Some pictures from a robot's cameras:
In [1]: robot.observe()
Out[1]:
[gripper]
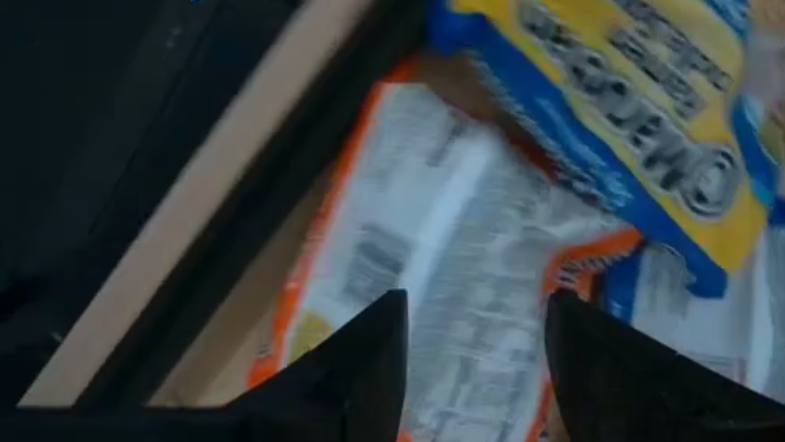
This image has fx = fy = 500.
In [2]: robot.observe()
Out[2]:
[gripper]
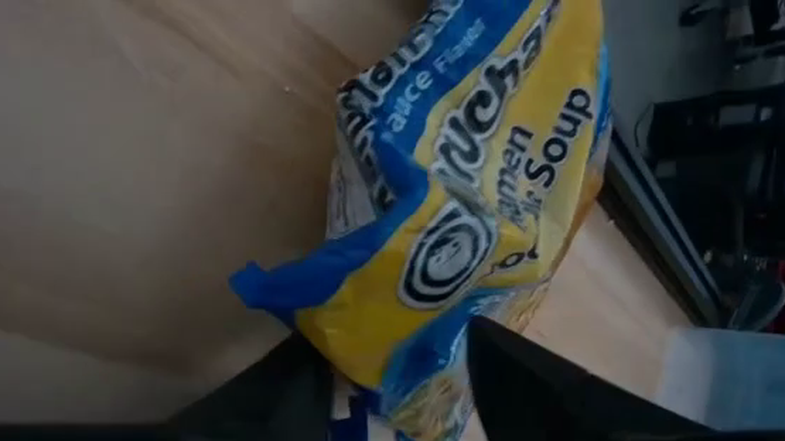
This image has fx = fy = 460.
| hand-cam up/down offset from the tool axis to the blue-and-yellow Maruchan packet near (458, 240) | 3.1 cm up |
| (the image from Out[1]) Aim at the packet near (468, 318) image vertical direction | down |
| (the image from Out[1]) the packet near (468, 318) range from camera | 15.3 cm |
